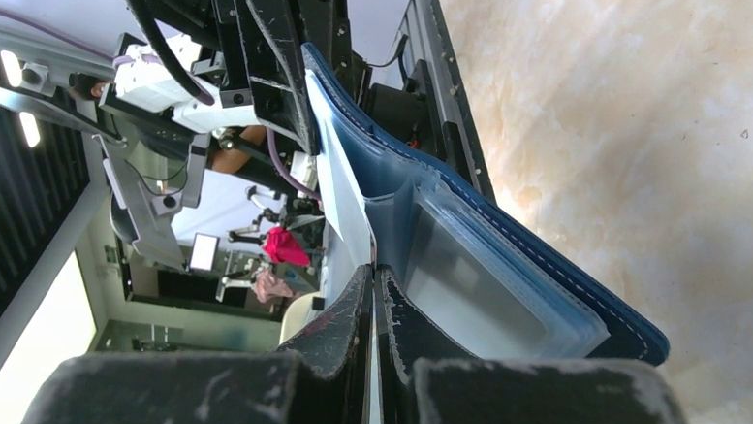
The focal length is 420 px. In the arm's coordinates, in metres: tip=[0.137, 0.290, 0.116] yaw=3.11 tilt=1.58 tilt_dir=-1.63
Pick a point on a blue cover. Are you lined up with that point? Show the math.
Blue cover: pixel (650, 347)
Going straight down, the gripper lands at: (424, 282)
Offset right in the picture ≈ 0.044 m
Offset up in the picture ≈ -0.037 m
Picture right, in the arm's axes = (cos(yaw), sin(yaw)) = (cos(3.11), sin(3.11)) = (-1.000, 0.032)
Picture up, in the arm's axes = (-sin(yaw), cos(yaw)) = (-0.032, -1.000)
Move = offset right × picture right + offset up × picture up = 0.044 × (-1.000, 0.032) + (-0.037) × (-0.032, -1.000) = (-0.043, 0.038) m
New position = tip + move = (0.137, 0.290) + (-0.043, 0.038) = (0.094, 0.328) m
Length of the move = √((-0.043)² + 0.038²) = 0.057 m
Lined up (within 0.02 m)? 0.057 ≥ 0.02, so no
